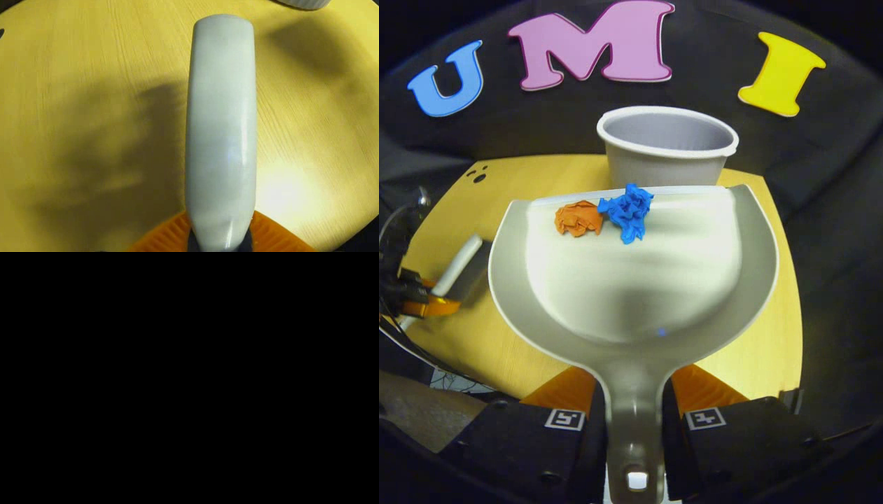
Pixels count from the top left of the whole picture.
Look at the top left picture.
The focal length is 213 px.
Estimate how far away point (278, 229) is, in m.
0.104
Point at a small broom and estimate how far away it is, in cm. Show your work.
Pixel: (220, 123)
Edge pixels: (185, 181), (255, 182)
Apparent size = sqrt((255 - 185)^2 + (182 - 181)^2) = 70 px
Actual size: about 3.7 cm
Distance from the camera = focal length * actual size / apparent size = 213 * 3.7 / 70 = 11.3 cm
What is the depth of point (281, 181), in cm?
22.3
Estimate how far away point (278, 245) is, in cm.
8.9
